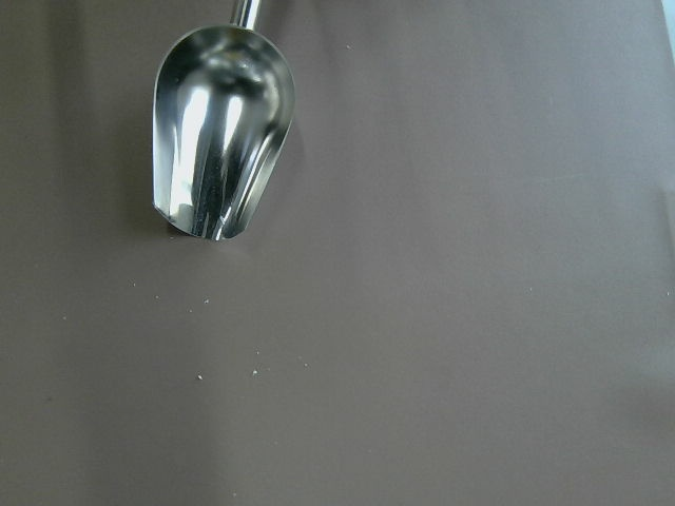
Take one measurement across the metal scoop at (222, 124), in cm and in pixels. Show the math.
Physical span: about 15.0 cm
Edge pixels: (217, 241), (227, 25)
Span in the image = sqrt((227 - 217)^2 + (241 - 25)^2) = 216 px
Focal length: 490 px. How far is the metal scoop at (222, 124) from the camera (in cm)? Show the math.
Distance = focal length * physical span / span in the image = 490 * 15.0 / 216 = 34.0 cm
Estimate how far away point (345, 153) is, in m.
0.382
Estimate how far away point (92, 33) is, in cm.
37.6
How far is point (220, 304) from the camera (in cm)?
36.4
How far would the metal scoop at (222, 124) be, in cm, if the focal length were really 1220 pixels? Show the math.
Distance = focal length * physical span / span in the image = 1220 * 15.0 / 216 = 84.7 cm
